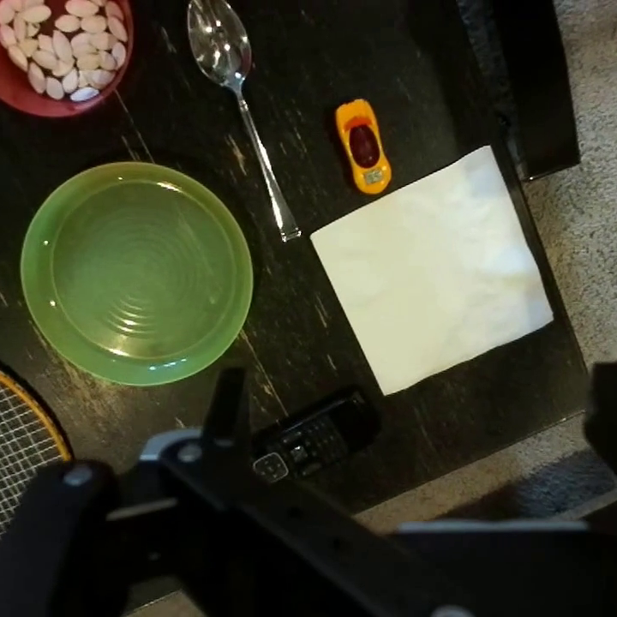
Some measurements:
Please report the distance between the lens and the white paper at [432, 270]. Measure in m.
about 0.538 meters

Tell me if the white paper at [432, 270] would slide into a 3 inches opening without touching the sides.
no

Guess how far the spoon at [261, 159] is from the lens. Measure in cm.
about 50.6 centimeters

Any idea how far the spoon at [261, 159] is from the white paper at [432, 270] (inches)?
about 6.7 inches

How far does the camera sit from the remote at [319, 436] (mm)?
about 566 millimeters

